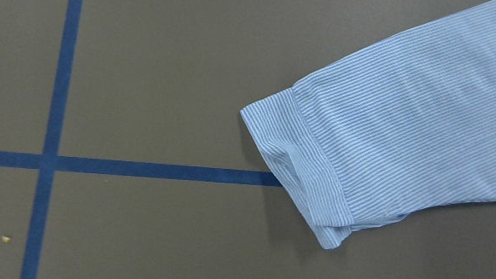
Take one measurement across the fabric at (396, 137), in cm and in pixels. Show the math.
Actual size: about 12.8 cm
Endpoints: (365, 49), (421, 208)
Apparent size = sqrt((421 - 365)^2 + (208 - 49)^2) = 169 px
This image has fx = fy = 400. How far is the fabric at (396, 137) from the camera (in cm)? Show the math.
Depth = focal length * actual size / apparent size = 400 * 12.8 / 169 = 30.3 cm
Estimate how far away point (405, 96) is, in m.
0.31
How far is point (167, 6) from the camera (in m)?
0.30
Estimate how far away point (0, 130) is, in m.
0.26
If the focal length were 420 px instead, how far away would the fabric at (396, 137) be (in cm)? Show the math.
Depth = focal length * actual size / apparent size = 420 * 12.8 / 169 = 31.8 cm
